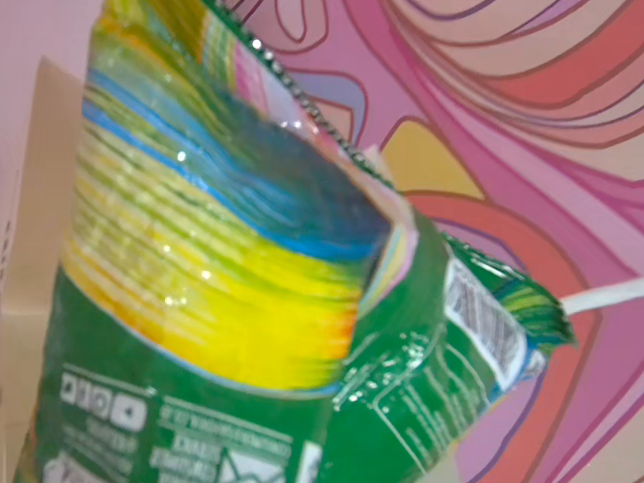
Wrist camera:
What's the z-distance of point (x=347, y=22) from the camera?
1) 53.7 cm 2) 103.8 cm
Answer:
1)
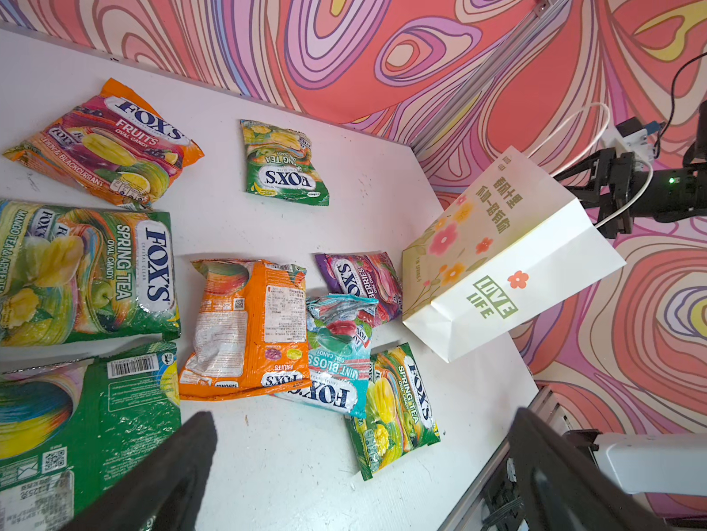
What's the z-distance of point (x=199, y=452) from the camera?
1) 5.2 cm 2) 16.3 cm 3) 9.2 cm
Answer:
3)
